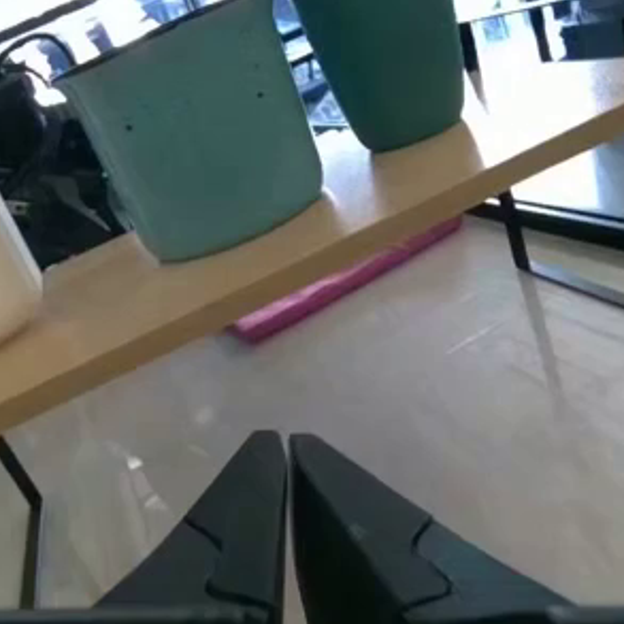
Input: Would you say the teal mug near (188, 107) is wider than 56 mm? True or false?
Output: true
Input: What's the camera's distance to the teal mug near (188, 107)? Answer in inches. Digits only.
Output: 11.3
